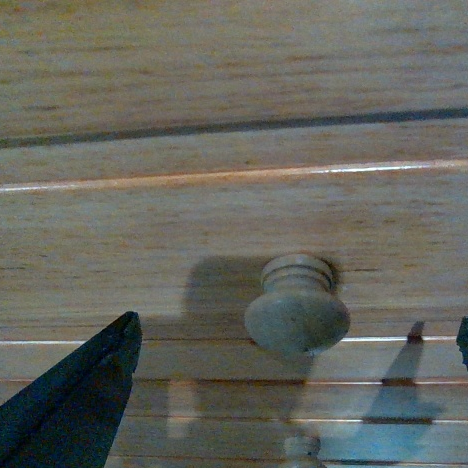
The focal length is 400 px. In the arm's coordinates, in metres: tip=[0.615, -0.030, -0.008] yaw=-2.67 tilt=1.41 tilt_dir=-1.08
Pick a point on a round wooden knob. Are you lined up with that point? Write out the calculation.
Round wooden knob: at (297, 317)
Spot straight below the gripper: (297, 329)
Error right in the image ~ -0.001 m
Error up in the image ~ -0.008 m, after correcting for the viewing angle (in raw pixels, the point is above the landing spot)
Image right, in the arm's axes = (cos(yaw), sin(yaw)) = (cos(-2.67), sin(-2.67)) = (-0.891, -0.454)
Image up, in the arm's axes = (-sin(yaw), cos(yaw)) = (0.454, -0.891)
Move = error right * image right + error up * image up = -0.001 * (-0.891, -0.454) + (-0.008) * (0.454, -0.891) = (-0.003, 0.008) m
Target = tip + move = (0.615, -0.030) + (-0.003, 0.008) = (0.612, -0.022) m
Length of the move = sqrt((-0.003)**2 + 0.008**2) = 0.009 m
Lined up (within 0.02 m)? 0.009 < 0.02, so yes
